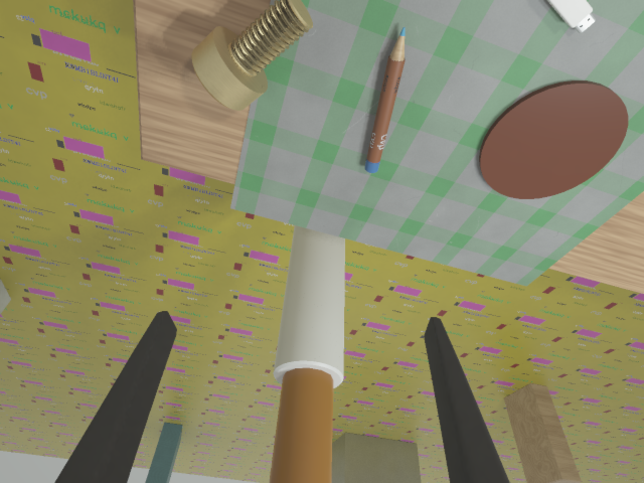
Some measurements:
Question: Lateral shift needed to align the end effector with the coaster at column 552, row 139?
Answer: right by 0.149 m

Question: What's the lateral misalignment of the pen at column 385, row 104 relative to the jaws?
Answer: right by 0.041 m

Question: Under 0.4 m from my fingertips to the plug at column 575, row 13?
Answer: yes

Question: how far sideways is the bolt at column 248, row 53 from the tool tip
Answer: left by 0.033 m

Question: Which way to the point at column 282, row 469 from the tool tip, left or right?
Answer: left

